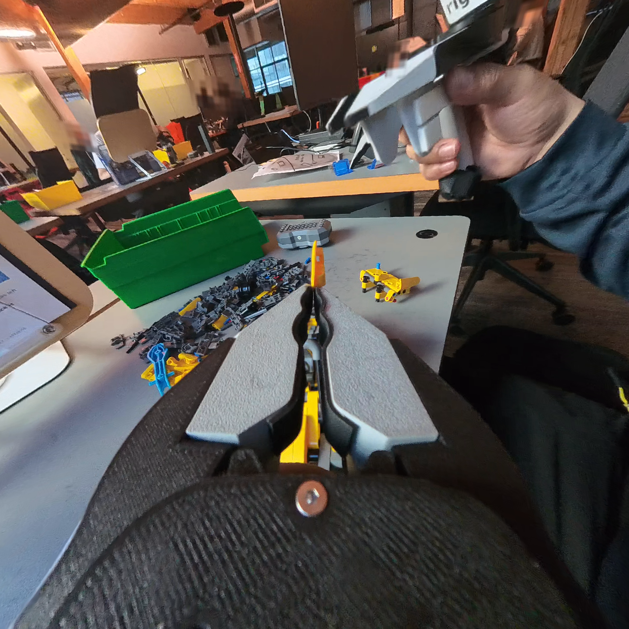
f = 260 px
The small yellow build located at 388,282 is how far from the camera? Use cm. Its depth is about 34.5 centimetres.
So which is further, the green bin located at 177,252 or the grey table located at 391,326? The green bin, I'd say.
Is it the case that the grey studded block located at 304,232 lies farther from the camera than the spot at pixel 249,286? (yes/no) yes
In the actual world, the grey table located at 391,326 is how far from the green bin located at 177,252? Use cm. Around 37.8 centimetres.
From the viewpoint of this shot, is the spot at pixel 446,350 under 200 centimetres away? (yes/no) yes
